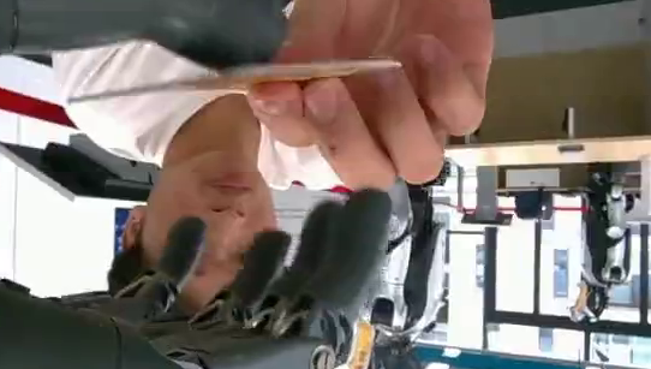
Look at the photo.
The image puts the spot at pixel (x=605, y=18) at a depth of 2.58 m.
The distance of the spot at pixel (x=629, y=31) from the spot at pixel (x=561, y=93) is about 0.39 m.
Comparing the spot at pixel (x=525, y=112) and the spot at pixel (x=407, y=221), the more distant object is the spot at pixel (x=525, y=112).
